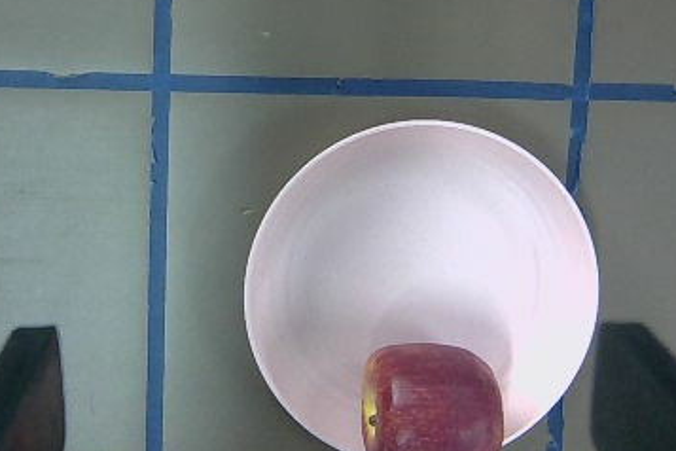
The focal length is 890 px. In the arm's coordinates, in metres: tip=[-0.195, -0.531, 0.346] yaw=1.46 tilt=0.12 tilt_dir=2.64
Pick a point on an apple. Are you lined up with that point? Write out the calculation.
Apple: pixel (432, 402)
Spot straight below the gripper: (267, 146)
Error right in the picture ≈ 0.080 m
Error up in the picture ≈ -0.124 m
Picture right, in the arm's axes = (cos(yaw), sin(yaw)) = (cos(1.46), sin(1.46)) = (0.111, 0.994)
Picture up, in the arm's axes = (-sin(yaw), cos(yaw)) = (-0.994, 0.111)
Move = error right × picture right + error up × picture up = 0.080 × (0.111, 0.994) + (-0.124) × (-0.994, 0.111) = (0.132, 0.066) m
Target = tip + move = (-0.195, -0.531) + (0.132, 0.066) = (-0.063, -0.465) m
Length of the move = √(0.132² + 0.066²) = 0.148 m
Lined up (within 0.02 m)? 0.148 ≥ 0.02, so no
